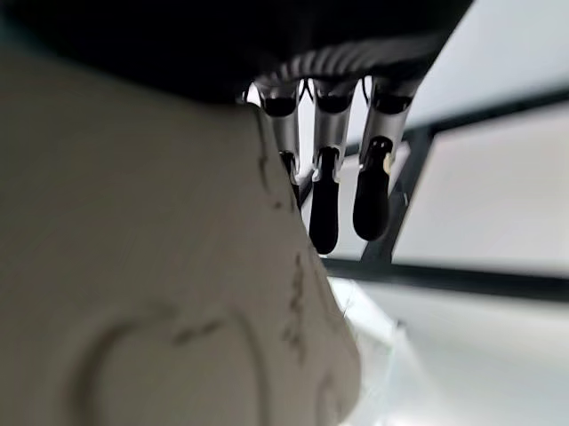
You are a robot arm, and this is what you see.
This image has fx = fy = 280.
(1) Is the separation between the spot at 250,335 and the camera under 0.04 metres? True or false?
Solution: false
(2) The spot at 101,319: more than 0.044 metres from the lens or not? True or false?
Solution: true
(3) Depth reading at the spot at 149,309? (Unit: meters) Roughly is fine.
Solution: about 0.06 metres
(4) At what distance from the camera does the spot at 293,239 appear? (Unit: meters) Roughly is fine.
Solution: about 0.07 metres
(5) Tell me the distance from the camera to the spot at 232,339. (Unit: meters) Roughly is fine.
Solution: about 0.07 metres
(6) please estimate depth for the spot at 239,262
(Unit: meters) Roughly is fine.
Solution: about 0.06 metres
